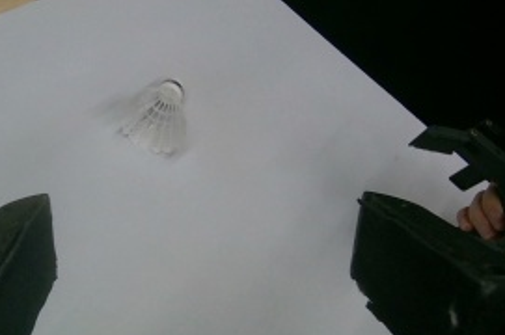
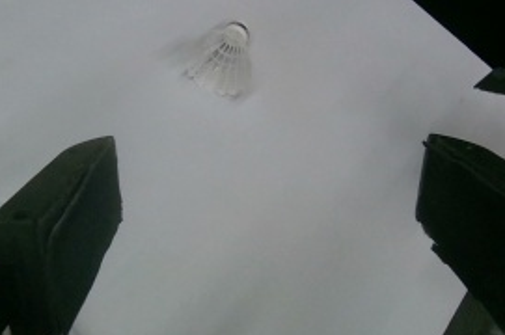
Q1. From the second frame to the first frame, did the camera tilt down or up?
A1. up

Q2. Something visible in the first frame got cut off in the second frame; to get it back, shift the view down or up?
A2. up

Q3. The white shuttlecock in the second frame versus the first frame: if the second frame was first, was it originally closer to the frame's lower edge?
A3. no

